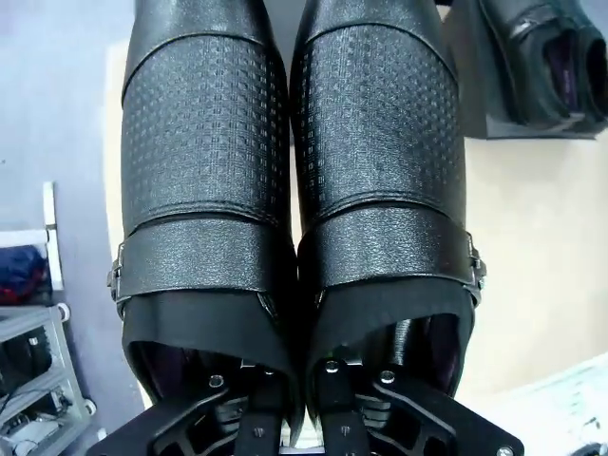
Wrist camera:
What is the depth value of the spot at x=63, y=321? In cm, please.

130.0 cm.

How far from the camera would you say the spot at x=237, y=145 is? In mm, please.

113 mm.

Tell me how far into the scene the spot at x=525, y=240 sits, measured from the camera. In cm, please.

43.0 cm.

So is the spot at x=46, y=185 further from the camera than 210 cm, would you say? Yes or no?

No.

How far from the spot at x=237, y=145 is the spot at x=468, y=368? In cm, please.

47.4 cm.

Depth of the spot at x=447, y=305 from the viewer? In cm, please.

10.1 cm.

